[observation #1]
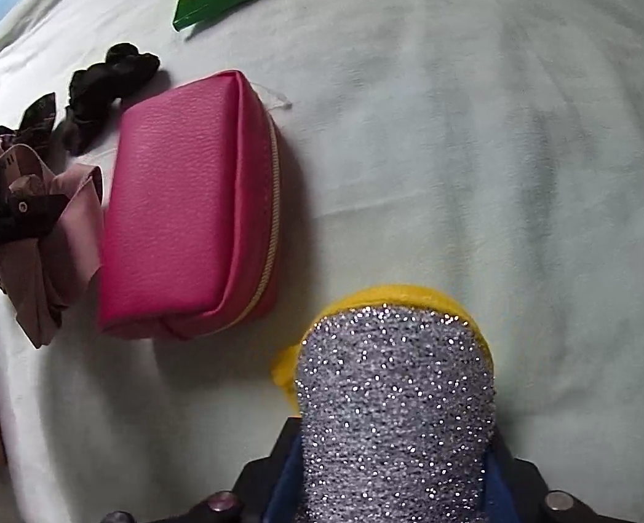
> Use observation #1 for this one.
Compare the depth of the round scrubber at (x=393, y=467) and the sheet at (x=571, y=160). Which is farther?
The sheet.
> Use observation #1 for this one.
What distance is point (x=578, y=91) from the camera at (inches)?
4.8 inches.
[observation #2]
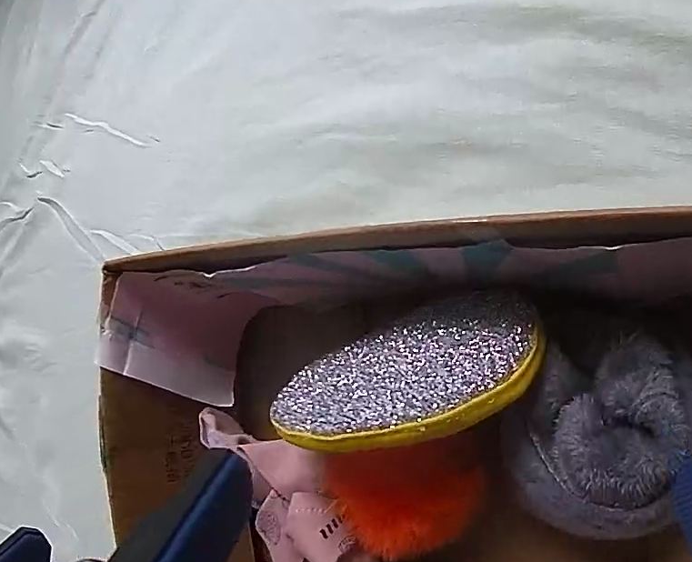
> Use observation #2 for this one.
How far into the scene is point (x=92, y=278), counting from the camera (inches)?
14.7 inches.
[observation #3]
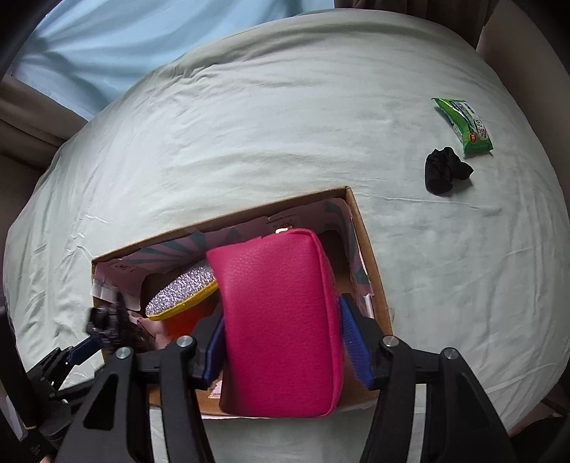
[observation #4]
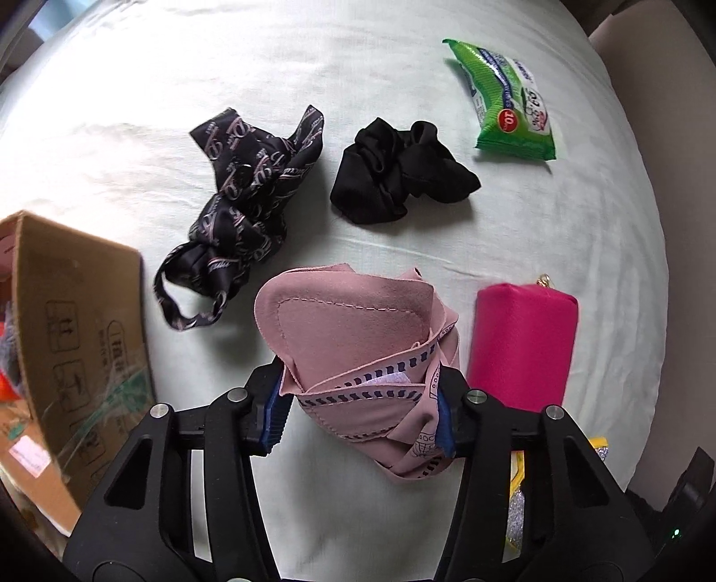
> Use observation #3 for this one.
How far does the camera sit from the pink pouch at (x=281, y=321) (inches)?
3.6 inches.
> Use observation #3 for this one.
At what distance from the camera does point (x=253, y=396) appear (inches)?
3.2 inches.
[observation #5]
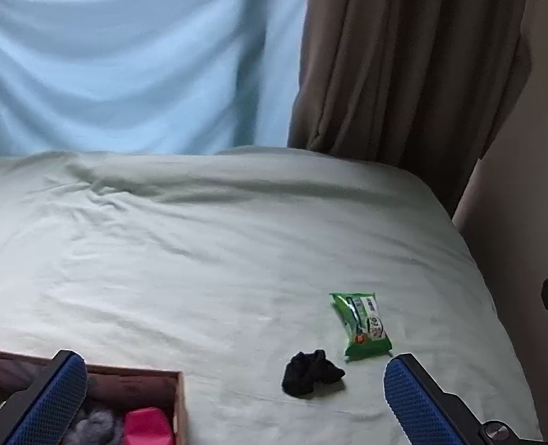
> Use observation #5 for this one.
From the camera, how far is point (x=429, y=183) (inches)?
37.4 inches.
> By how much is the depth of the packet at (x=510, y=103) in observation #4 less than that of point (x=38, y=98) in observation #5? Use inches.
26.1 inches.
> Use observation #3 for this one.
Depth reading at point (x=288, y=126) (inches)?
10.6 inches.
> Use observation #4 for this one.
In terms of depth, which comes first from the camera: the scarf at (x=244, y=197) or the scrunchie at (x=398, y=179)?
The scarf.
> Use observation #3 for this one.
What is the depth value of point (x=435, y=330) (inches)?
7.4 inches.
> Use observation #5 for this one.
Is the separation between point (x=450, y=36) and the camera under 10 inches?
No.
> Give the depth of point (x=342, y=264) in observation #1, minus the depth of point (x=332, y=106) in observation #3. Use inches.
-5.3 inches.
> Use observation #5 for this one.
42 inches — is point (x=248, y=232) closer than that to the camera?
Yes.
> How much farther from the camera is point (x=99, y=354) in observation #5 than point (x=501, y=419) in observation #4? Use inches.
14.5 inches.
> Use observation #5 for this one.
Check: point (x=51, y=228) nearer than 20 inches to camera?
No.
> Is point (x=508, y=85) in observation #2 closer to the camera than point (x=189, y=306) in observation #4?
No.
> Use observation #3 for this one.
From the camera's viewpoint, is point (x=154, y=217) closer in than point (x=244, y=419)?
No.
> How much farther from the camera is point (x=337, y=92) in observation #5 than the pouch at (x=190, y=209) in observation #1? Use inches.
25.0 inches.
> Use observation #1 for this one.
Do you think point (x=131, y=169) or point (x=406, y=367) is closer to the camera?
Point (x=406, y=367).
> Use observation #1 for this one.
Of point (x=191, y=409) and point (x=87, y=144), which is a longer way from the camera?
Point (x=87, y=144).
